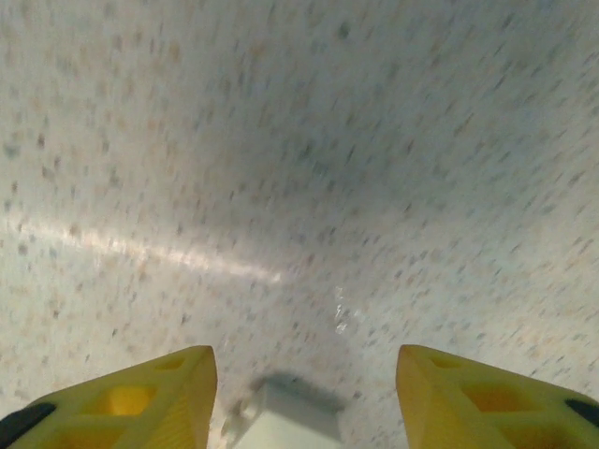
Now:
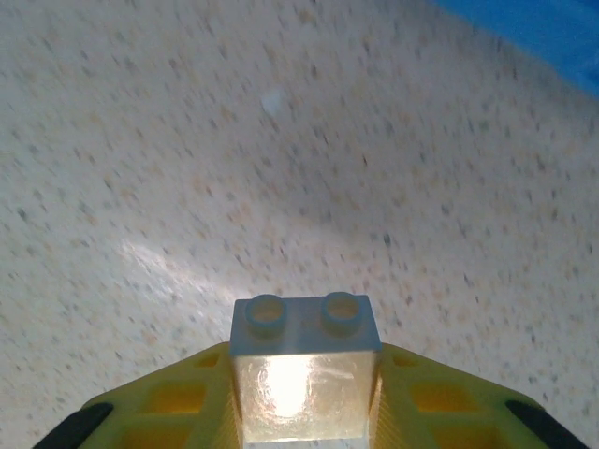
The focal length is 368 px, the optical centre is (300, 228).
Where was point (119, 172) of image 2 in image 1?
out of view
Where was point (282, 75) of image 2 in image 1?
out of view
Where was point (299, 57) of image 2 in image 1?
out of view
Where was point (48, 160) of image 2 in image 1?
out of view
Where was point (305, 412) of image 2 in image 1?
out of view
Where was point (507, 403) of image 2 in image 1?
on the gripper
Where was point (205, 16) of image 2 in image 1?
out of view
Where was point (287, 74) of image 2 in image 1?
out of view
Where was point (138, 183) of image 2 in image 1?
out of view
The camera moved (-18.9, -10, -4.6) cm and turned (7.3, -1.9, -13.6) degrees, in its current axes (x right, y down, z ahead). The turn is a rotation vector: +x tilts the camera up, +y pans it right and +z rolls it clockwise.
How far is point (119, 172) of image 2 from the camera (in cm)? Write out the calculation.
In image 1: out of view, so can't triangulate
Depth by eye ≈ 15.0 cm
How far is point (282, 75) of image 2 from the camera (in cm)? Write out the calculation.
In image 1: out of view, so can't triangulate
Depth by eye ≈ 13.9 cm
